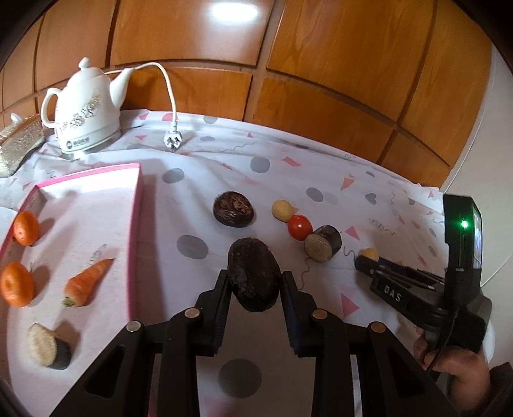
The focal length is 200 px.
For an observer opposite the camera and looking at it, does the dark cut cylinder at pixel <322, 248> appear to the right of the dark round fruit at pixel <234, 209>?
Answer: No.
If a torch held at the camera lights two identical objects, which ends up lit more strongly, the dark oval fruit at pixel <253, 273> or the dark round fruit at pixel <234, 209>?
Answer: The dark oval fruit.
